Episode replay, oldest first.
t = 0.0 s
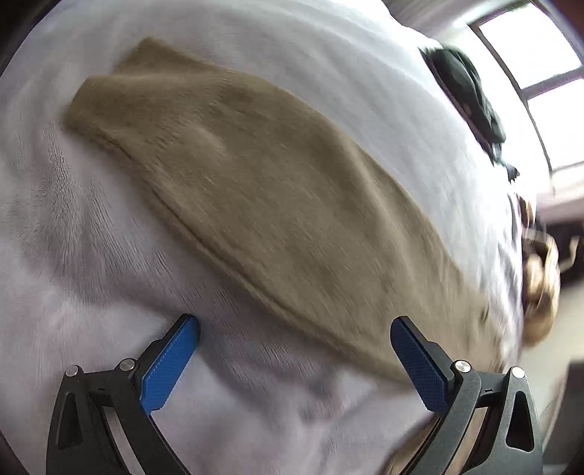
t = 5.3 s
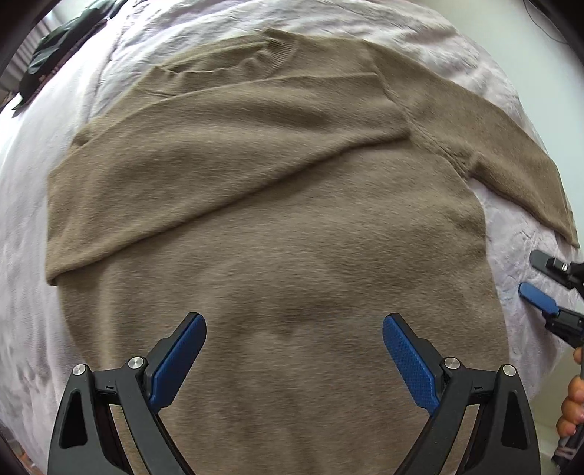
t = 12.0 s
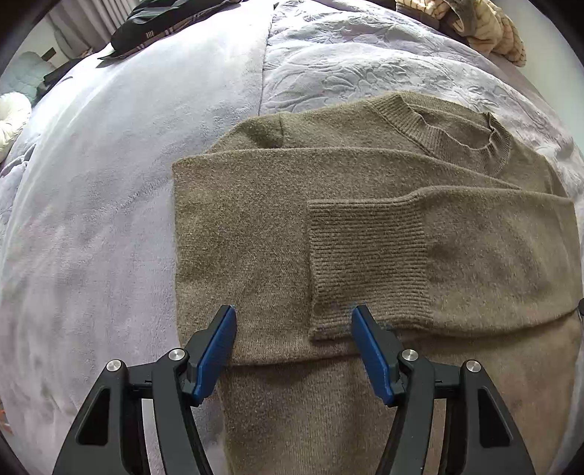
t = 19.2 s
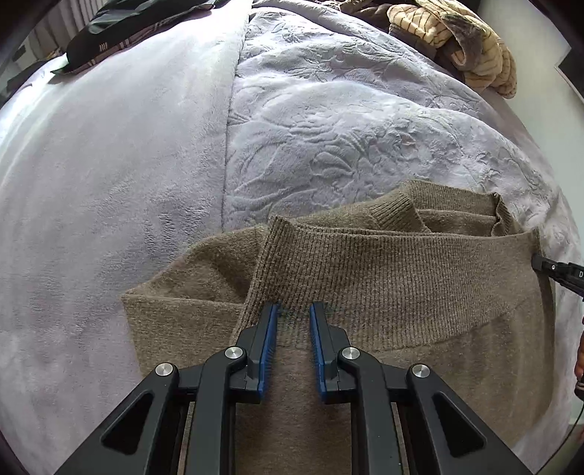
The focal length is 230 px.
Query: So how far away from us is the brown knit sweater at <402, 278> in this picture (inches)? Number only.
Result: 4.7
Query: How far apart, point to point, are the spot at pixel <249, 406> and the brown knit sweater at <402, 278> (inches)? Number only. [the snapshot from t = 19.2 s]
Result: 4.3
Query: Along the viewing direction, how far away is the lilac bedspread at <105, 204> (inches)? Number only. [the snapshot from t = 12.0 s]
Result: 6.1
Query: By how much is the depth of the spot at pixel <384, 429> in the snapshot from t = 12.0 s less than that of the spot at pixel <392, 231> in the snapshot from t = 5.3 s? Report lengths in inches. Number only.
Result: 2.7
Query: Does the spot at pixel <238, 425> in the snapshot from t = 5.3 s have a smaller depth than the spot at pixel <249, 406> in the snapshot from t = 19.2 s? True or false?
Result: False.
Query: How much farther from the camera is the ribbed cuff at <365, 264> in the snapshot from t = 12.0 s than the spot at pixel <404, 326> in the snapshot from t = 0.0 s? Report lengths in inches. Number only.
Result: 1.3
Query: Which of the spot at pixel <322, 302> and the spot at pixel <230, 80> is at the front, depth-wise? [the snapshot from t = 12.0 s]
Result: spot at pixel <322, 302>
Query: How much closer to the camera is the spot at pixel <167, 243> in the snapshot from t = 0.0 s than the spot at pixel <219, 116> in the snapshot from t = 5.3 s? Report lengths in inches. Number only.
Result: 3.4
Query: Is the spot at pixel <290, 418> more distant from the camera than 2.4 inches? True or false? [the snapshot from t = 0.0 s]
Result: True.
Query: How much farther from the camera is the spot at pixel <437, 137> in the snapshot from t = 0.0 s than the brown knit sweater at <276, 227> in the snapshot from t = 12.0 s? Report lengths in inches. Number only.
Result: 2.3
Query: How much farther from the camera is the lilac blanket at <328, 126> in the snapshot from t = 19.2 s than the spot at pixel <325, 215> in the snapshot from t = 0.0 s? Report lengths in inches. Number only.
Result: 2.1
